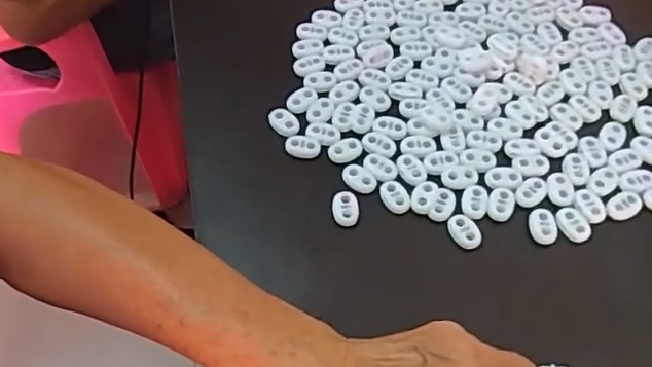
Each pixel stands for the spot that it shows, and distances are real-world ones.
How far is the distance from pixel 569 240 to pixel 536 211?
0.98 inches

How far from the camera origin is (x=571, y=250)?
365 millimetres

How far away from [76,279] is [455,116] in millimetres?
256

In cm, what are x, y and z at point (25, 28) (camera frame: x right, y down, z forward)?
(-38.8, -20.0, 76.1)

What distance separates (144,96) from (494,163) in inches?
31.09

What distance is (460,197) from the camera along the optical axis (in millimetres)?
377

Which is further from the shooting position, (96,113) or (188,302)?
(96,113)

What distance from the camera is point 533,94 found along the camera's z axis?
421mm

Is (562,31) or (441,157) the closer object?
(441,157)

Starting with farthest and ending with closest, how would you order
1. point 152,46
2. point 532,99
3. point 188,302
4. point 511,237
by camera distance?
point 152,46
point 532,99
point 511,237
point 188,302

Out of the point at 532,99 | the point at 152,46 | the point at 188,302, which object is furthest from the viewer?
the point at 152,46

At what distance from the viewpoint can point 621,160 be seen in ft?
1.299

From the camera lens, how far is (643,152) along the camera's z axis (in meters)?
0.400

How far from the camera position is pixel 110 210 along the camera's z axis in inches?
11.85

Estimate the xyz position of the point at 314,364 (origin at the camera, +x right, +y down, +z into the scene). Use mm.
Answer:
(-5, 78, 256)

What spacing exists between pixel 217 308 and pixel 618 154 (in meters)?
0.277

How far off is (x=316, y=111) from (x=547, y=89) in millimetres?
157

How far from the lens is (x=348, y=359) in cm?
25.9

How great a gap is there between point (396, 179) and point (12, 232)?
0.222 m

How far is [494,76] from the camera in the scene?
0.429 m

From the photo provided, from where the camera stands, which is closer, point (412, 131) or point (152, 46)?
point (412, 131)

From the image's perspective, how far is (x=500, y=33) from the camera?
0.448 meters

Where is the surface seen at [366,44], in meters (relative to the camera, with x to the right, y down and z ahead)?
(0.028, -0.098, 0.438)
